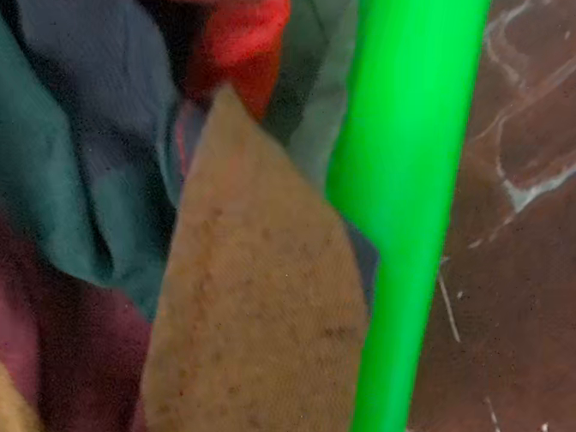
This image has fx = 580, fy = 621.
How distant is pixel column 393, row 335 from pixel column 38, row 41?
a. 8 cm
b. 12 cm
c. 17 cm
a
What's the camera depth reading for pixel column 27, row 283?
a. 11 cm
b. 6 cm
a
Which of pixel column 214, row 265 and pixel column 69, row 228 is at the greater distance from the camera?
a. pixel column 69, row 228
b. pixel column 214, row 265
a
